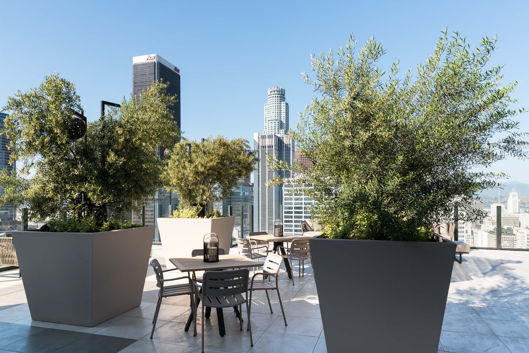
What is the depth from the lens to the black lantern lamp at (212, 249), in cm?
422.3
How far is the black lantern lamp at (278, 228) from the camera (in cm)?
748.8
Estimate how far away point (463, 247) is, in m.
7.766
